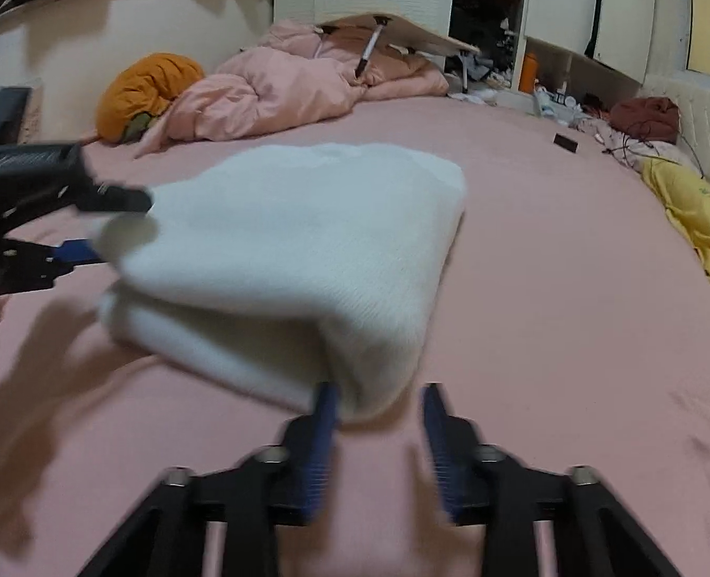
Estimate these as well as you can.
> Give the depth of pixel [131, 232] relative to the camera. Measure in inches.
6.7
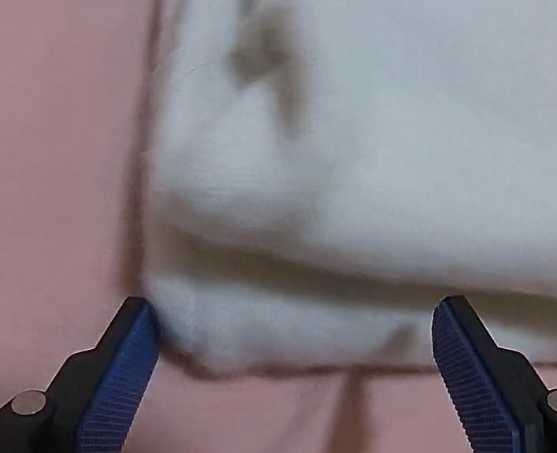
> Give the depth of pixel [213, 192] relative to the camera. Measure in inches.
3.6
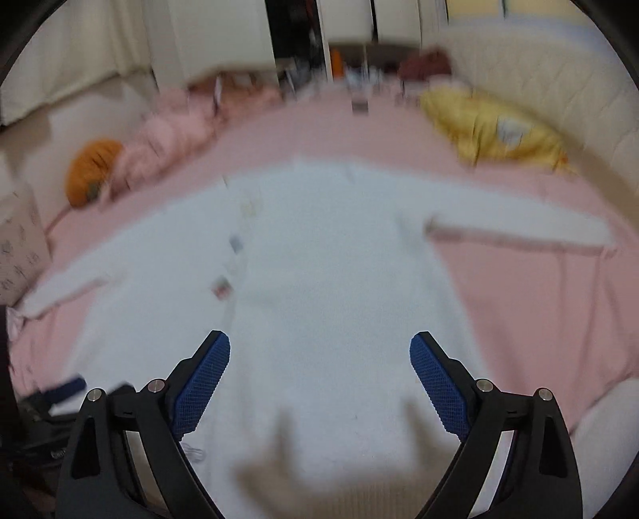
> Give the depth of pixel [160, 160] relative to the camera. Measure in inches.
23.5
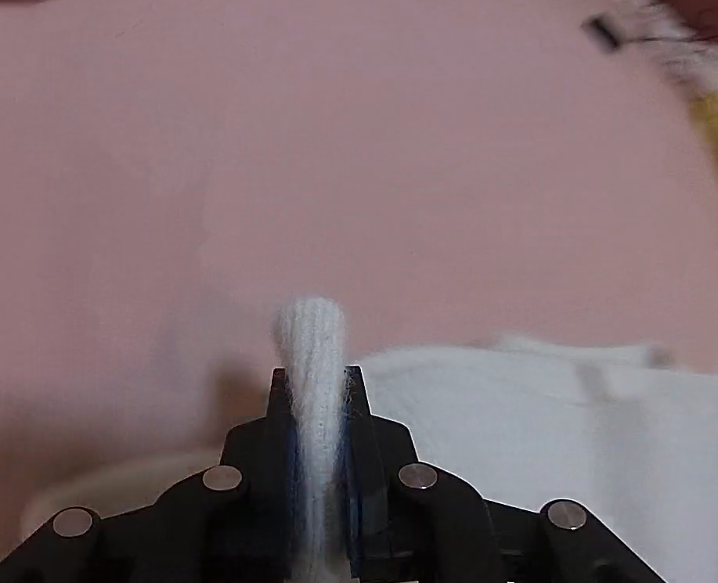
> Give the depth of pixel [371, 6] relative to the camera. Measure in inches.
13.3
